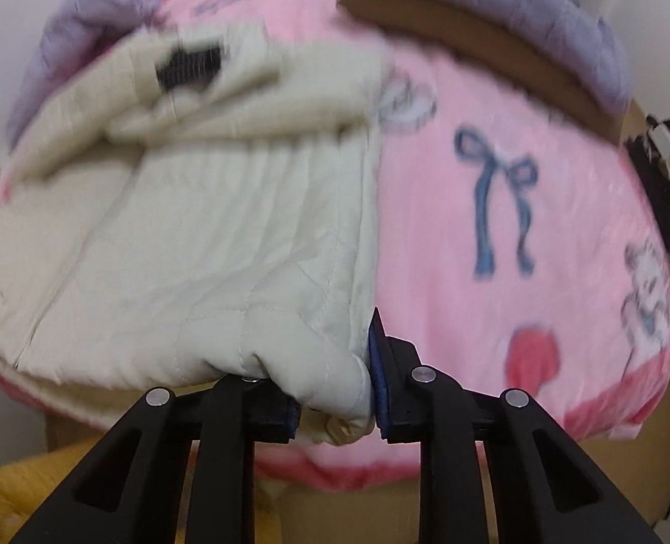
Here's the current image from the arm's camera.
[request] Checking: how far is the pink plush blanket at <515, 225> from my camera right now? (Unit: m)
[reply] 0.302
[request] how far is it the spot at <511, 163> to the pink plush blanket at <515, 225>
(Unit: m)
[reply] 0.094
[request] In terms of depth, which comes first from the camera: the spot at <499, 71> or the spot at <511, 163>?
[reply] spot at <511, 163>
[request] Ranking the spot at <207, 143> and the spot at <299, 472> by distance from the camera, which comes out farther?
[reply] spot at <207, 143>
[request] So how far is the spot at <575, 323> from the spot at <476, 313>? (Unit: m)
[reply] 0.133
